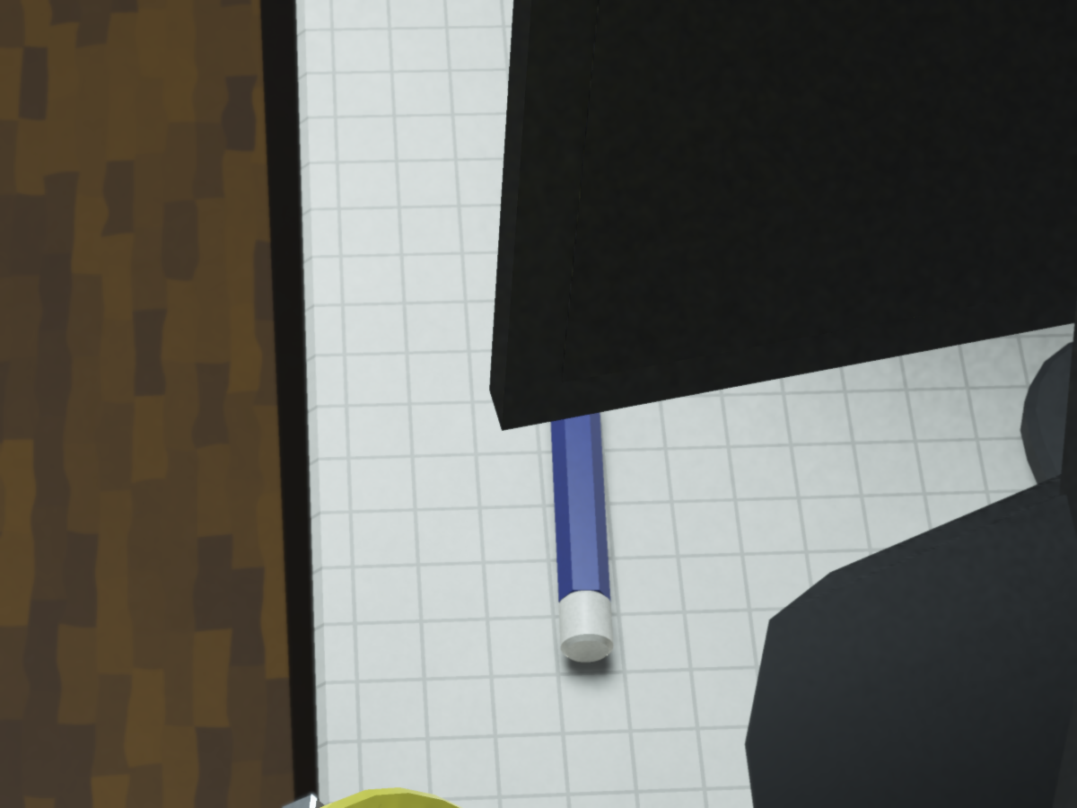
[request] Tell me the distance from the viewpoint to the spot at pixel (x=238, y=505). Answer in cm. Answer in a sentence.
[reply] From the viewpoint of this photo, the spot at pixel (x=238, y=505) is 172.1 centimetres away.
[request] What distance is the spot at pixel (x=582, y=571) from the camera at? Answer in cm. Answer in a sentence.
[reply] The depth at the spot at pixel (x=582, y=571) is 59.7 centimetres.
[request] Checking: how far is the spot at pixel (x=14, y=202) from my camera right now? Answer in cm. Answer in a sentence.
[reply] The spot at pixel (x=14, y=202) appears at a camera distance of 184.4 centimetres.
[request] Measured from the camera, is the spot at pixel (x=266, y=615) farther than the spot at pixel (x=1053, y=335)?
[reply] Yes.
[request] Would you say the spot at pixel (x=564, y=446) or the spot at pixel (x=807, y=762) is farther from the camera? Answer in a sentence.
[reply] Ranking the spot at pixel (x=564, y=446) and the spot at pixel (x=807, y=762) by depth, the farther comes out as the spot at pixel (x=564, y=446).
